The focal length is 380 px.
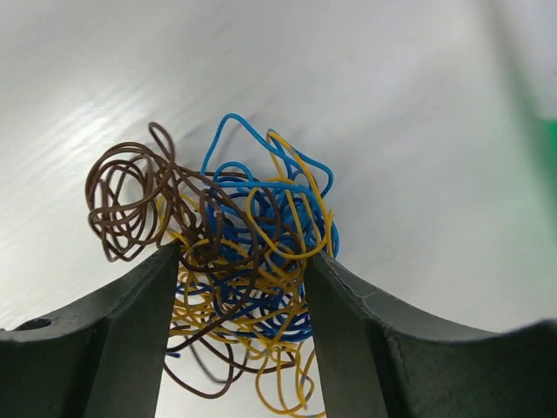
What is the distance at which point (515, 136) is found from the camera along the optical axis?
182mm

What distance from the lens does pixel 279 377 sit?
0.188 m

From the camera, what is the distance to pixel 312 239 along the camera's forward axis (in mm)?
165

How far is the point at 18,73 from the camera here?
0.156m

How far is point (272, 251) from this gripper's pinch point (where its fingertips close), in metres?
0.018

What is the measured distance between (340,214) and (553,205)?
0.100 m

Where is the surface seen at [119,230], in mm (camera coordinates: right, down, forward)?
(-71, 10, 161)

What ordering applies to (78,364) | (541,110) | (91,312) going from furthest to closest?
(541,110) > (91,312) > (78,364)

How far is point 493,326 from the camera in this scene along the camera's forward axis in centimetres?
20.1

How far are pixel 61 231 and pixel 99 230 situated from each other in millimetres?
20

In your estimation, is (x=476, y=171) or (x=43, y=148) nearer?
(x=43, y=148)

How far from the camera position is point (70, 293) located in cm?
17.7

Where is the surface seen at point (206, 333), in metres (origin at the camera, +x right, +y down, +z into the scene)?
(-0.033, 0.057, 0.170)

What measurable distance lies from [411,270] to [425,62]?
97 mm

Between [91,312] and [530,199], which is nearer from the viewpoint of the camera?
[91,312]

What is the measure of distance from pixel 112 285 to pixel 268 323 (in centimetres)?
9.0

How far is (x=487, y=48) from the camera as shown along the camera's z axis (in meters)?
0.173

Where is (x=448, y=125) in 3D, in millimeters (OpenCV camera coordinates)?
(77, -38, 179)

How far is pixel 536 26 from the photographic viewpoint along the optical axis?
0.142m

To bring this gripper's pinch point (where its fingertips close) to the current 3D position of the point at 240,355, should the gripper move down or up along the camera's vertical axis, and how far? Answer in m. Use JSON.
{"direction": "down", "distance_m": 0.058}

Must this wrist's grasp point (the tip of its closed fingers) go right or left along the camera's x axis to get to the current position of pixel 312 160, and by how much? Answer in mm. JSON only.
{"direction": "right", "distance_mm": 31}

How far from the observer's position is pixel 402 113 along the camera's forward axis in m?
0.176

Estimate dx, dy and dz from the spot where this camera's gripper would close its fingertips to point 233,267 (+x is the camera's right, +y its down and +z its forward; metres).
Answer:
(-0.003, 0.008, 0.012)

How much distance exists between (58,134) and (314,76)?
0.119 metres

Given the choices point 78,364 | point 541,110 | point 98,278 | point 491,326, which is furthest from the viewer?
point 491,326

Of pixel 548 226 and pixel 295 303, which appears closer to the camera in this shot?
pixel 295 303
